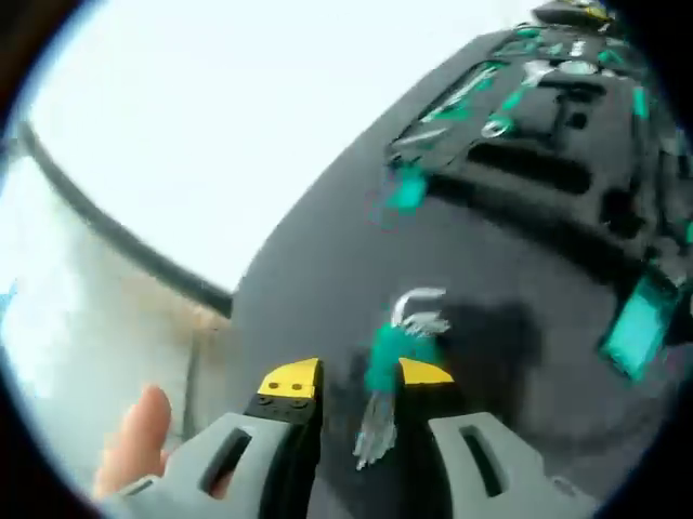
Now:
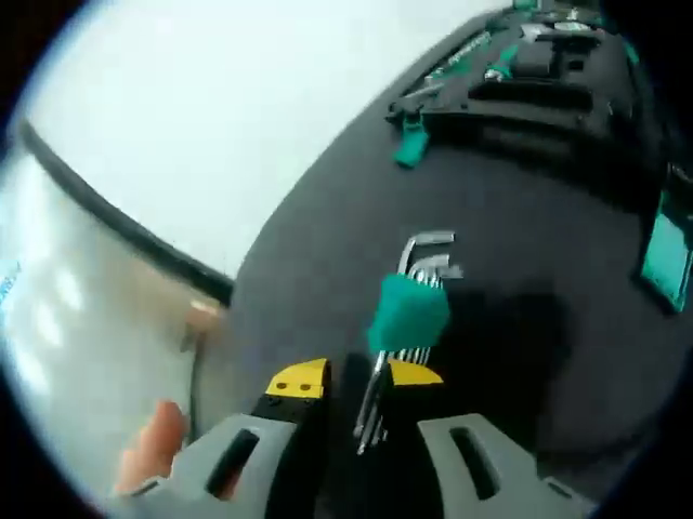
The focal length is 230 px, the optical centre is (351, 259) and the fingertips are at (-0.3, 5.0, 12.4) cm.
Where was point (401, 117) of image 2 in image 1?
[398, 163]
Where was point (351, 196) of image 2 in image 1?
[348, 233]
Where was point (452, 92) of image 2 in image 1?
[448, 146]
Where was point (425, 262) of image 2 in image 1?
[418, 316]
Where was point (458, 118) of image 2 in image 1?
[452, 180]
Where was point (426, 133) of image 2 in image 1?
[422, 183]
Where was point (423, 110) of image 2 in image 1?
[419, 164]
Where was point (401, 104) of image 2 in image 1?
[397, 149]
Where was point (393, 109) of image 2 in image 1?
[390, 153]
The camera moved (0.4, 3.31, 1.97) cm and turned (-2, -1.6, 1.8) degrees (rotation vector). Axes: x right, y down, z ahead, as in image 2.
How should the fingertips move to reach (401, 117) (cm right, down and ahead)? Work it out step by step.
In image 1: (398, 163)
Lens distortion: too large to triangulate
Depth by eye ~ 21.2 cm
Right of the camera ~ 5.5 cm
Down from the camera ~ -15.6 cm
From the fingertips = (right, down, depth) - fingertips = (5.5, -15.6, 21.2) - (-0.3, 5.0, 12.4) = (5.8, -20.6, 8.8) cm
Between the fingers? no
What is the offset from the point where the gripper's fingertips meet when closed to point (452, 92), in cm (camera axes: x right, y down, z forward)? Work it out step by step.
In image 1: (448, 146)
Lens distortion: too large to triangulate
Depth by eye ~ 15.0 cm
Right of the camera ~ 9.0 cm
Down from the camera ~ -15.0 cm
From the fingertips = (right, down, depth) - fingertips = (9.0, -15.0, 15.0) - (-0.3, 5.0, 12.4) = (9.3, -20.0, 2.6) cm
Between the fingers? no
